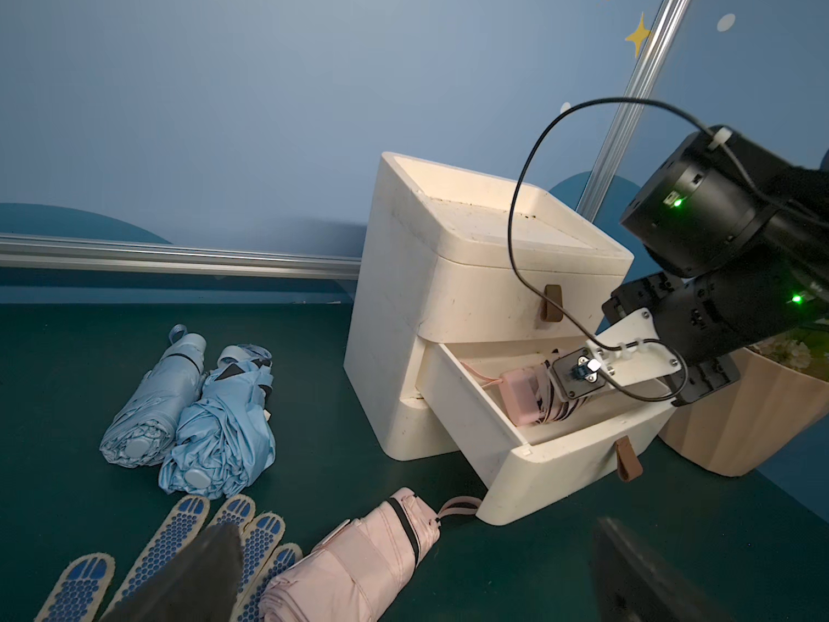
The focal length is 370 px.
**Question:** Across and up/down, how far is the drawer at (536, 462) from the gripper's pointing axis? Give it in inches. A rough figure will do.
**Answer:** right by 3, down by 5

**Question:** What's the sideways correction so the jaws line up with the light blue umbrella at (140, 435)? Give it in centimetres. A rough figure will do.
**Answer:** left by 23

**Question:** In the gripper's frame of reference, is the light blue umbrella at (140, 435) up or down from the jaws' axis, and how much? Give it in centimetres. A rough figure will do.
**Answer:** down by 13

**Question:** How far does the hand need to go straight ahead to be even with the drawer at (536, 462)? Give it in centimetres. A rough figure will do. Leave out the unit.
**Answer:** 13

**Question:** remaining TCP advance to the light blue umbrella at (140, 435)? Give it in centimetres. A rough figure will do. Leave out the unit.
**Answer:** 18

